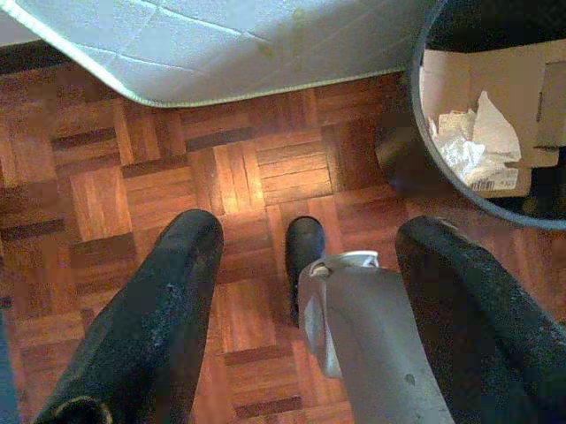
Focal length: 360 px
Q: Please tell me the depth of the wood-block floor located at 115,177 as seen from the camera.
A: ~64 cm
Q: I want to know how far the spot at 310,193 is from the camera.
A: ~63 cm
Q: What's the camera's distance to the spot at 237,338?
A: ~64 cm
Q: So how far away from us is the spot at 176,177 in this picture?
A: ~64 cm
Q: The spot at 93,17 is less than 70 cm from camera, true?
A: yes
Q: From this vantage point, how far off is the spot at 450,107?
A: ~46 cm
